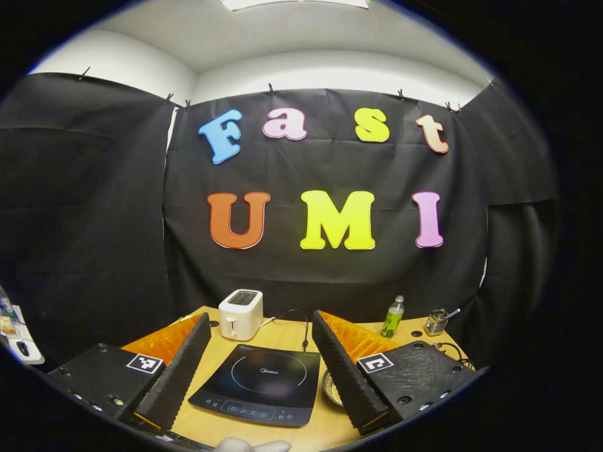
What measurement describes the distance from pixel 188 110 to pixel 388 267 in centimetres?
152.5

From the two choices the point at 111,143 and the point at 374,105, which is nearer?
the point at 111,143

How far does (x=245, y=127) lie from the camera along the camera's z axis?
0.922m

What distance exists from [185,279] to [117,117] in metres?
1.043

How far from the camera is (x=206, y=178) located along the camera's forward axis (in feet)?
3.021

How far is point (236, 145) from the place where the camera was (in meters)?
0.920

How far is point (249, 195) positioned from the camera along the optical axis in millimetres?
904

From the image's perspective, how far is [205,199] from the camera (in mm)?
911

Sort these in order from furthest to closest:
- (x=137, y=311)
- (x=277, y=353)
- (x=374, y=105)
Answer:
(x=374, y=105)
(x=137, y=311)
(x=277, y=353)

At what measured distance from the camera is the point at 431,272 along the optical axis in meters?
0.820

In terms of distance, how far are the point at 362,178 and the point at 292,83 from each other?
0.815 meters

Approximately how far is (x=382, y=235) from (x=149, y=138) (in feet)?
4.249

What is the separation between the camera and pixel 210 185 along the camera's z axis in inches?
36.22

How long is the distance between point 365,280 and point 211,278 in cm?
73.3

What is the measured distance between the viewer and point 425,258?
83.3cm

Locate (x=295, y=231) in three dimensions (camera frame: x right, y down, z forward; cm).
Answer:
(-2.6, 2.7, 89.2)

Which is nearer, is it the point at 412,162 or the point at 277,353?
the point at 277,353

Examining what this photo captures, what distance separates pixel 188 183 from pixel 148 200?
23.8 centimetres

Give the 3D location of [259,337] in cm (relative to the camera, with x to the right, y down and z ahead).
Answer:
(-13.8, 46.8, 62.4)

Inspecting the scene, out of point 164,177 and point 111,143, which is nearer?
point 111,143

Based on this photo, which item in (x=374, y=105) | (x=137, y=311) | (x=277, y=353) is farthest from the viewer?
(x=374, y=105)

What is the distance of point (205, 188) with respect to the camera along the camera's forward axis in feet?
3.014

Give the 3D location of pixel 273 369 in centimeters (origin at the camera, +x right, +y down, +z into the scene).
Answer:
(-5.1, 42.9, 39.9)
